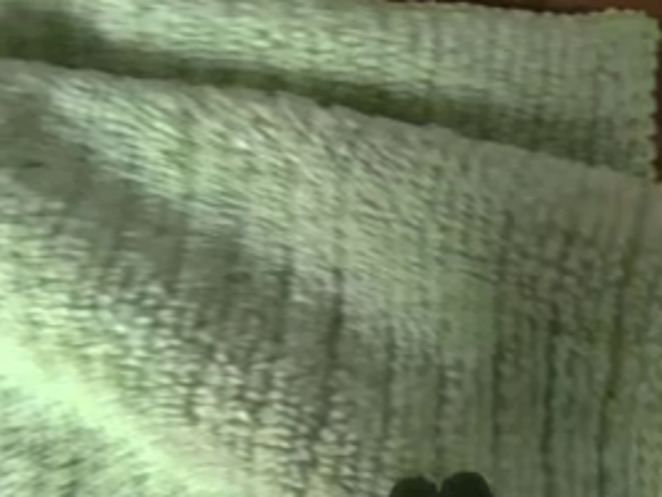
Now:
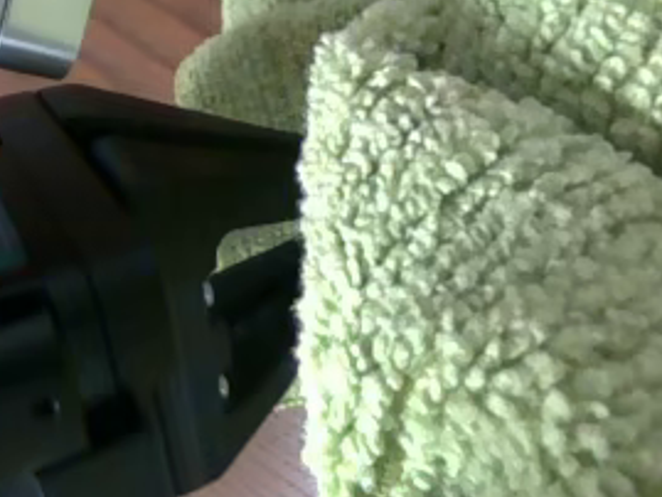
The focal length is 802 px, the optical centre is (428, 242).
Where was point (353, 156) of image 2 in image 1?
moved
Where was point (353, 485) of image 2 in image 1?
moved
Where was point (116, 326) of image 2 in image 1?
out of view
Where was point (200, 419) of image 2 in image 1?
out of view
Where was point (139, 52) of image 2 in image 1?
out of view
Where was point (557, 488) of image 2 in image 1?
moved
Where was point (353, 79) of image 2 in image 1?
moved
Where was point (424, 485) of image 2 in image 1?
moved
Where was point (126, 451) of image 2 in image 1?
out of view
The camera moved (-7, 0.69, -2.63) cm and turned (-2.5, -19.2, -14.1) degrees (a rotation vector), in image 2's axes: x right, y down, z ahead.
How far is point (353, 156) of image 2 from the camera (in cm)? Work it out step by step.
Match in image 1: it moved, so can't triangulate
Depth by eye ≈ 7.2 cm
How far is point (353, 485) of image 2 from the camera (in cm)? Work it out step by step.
Match in image 1: it moved, so can't triangulate
Depth by eye ≈ 6.7 cm
